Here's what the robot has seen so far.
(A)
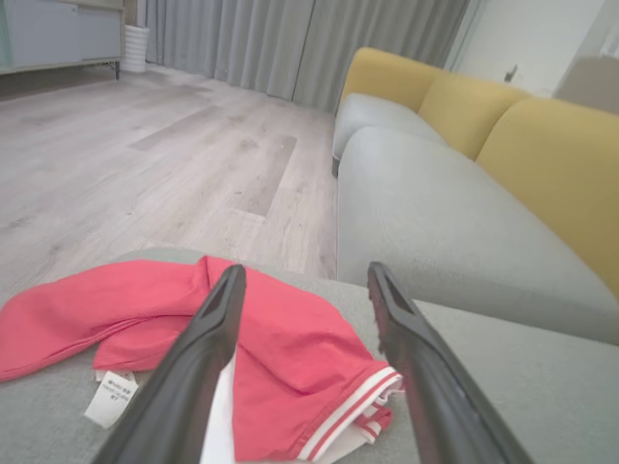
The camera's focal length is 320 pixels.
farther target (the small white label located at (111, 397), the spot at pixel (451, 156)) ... the spot at pixel (451, 156)
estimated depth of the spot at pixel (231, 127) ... 84 in
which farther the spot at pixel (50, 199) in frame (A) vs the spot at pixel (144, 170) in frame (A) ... the spot at pixel (144, 170) in frame (A)
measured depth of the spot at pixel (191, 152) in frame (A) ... 64 in
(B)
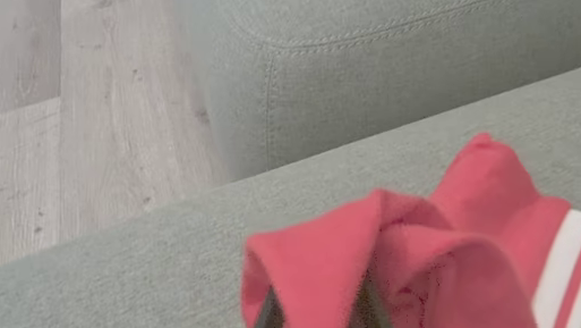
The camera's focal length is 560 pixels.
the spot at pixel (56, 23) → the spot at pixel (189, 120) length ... 22 in
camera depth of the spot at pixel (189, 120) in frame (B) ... 38 in
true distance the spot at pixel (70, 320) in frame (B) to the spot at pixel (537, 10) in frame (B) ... 16 in
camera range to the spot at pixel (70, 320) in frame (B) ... 9 in
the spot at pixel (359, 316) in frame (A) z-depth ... 14 in
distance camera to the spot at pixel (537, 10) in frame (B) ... 18 in
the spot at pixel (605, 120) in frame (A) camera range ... 37 in
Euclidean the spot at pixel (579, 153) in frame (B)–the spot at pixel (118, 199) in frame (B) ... 28 in
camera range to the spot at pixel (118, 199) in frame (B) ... 34 in
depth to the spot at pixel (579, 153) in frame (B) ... 10 in
